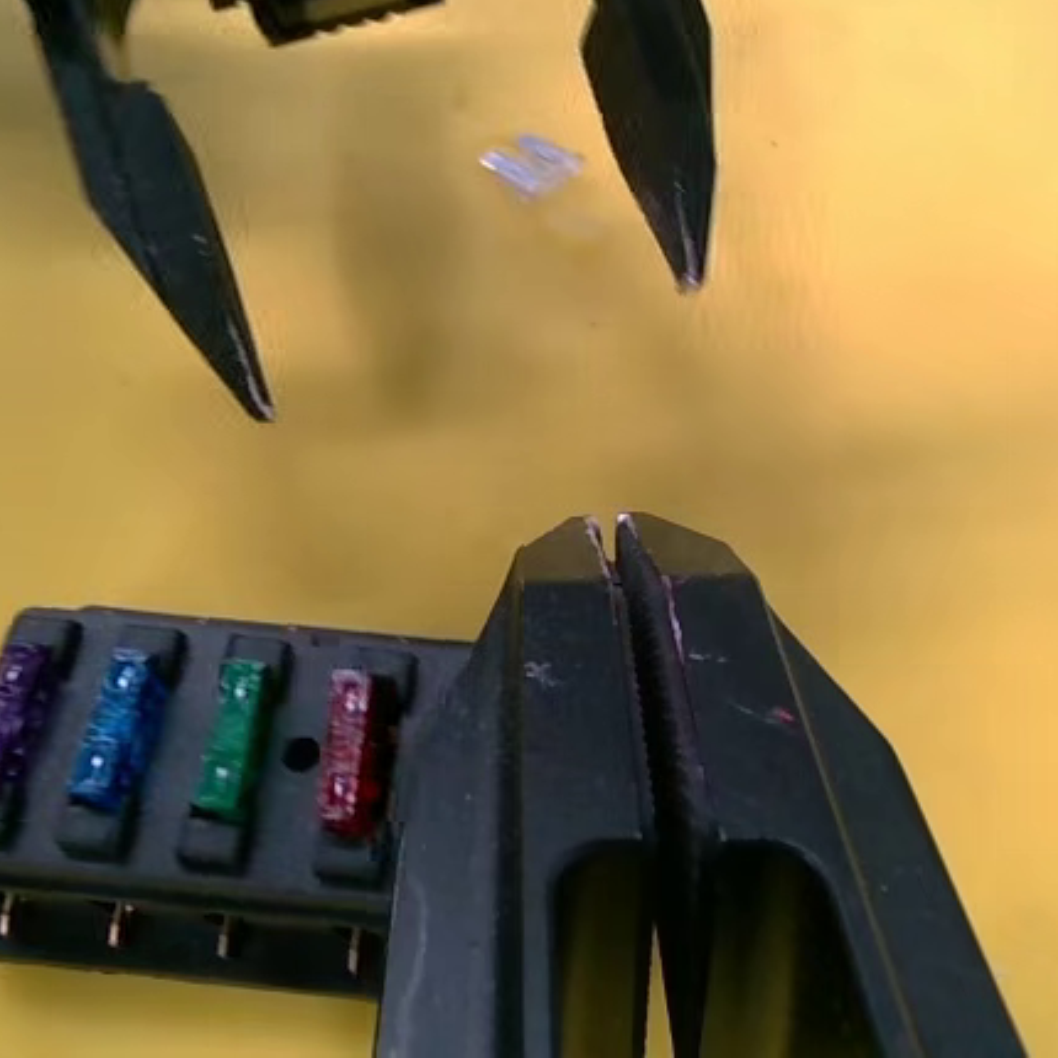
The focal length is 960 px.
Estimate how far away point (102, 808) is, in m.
0.121
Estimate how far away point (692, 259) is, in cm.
15.6
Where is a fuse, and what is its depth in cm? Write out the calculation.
Location: (362, 700)
Edges: (347, 837), (365, 673)
Size in pixels = √((365 − 347)² + (837 − 673)²) = 165 px
Actual size ≈ 2.1 cm
Depth = focal length × actual size / size in pixels = 960 × 2.1 / 165 = 12.2 cm
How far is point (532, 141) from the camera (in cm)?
22.4
